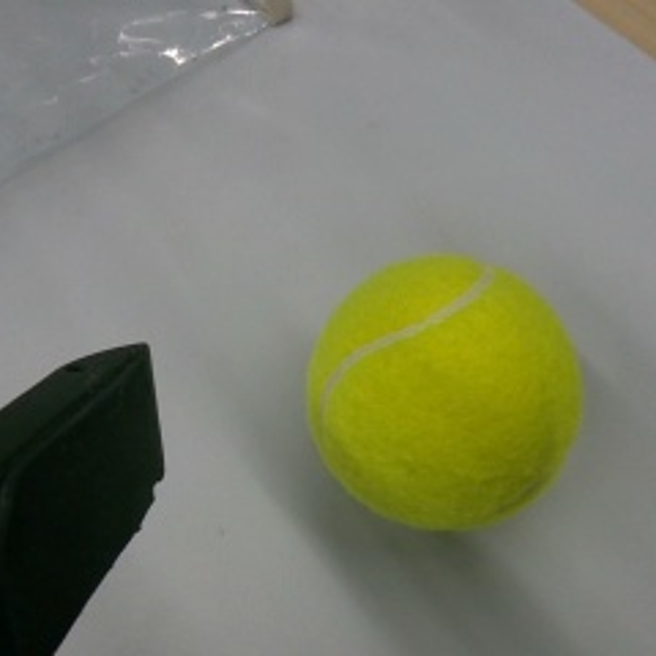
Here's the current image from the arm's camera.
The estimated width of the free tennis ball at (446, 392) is 6.1 centimeters.
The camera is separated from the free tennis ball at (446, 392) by 11.6 centimeters.
